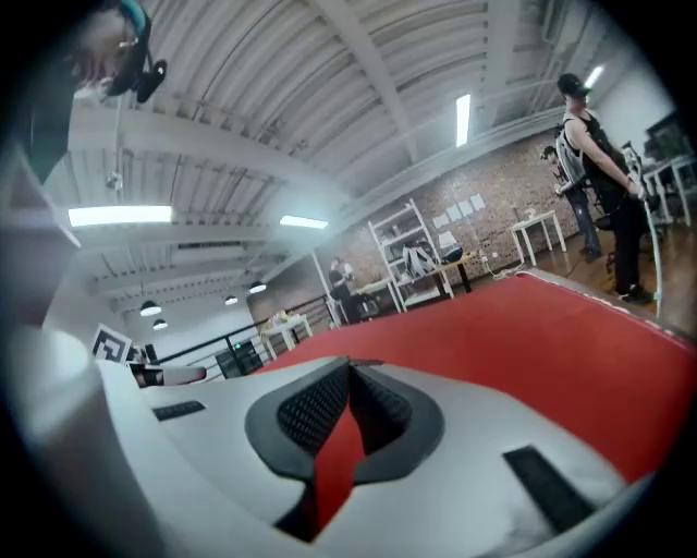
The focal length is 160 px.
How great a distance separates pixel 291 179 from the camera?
6.780ft

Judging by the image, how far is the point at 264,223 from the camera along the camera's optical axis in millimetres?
3464

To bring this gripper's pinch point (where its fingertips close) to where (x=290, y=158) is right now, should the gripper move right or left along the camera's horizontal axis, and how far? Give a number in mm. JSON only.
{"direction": "left", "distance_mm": 821}

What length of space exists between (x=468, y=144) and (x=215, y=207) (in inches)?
188.64

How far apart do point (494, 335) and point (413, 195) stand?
3.735m

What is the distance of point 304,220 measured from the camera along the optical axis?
2.960m

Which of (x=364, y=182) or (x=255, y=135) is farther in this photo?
(x=364, y=182)

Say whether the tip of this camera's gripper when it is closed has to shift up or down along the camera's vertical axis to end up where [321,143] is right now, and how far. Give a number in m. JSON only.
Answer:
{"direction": "up", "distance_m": 1.965}

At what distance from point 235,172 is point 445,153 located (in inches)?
142.11

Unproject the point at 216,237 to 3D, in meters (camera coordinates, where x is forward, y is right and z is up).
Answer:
(2.545, -2.496, 0.729)

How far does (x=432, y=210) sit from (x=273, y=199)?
325.9cm

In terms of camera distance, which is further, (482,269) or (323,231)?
(323,231)

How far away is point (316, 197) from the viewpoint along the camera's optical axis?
336.6cm

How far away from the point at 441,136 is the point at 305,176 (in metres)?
2.812

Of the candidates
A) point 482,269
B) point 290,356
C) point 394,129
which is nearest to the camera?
point 290,356

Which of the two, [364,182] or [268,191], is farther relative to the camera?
[364,182]

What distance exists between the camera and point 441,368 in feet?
0.988

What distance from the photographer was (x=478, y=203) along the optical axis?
8.701 ft

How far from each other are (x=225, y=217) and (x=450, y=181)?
4.561 m

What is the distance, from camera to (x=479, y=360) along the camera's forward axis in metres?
0.261

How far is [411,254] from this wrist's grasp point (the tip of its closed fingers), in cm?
189.0

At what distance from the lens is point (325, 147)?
81.73 inches

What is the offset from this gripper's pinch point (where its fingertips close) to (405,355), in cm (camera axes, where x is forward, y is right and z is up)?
(32.5, 17.2, -17.9)

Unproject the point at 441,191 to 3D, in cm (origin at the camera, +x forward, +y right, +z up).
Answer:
(298.7, 197.8, 180.1)

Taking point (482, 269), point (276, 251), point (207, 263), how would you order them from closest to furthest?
point (482, 269) → point (207, 263) → point (276, 251)

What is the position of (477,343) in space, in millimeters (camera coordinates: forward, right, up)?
(313, 306, -162)

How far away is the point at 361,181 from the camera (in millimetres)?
3370
